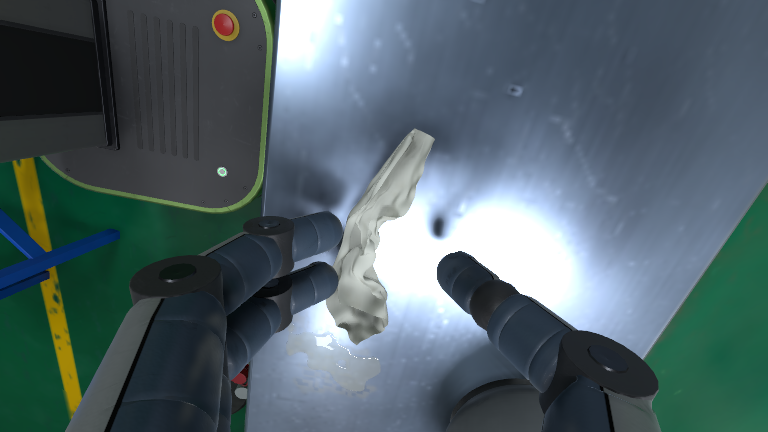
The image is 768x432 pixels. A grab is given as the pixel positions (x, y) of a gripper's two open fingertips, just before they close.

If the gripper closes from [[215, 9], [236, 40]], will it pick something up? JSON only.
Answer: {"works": true}

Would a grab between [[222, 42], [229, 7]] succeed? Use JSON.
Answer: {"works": true}

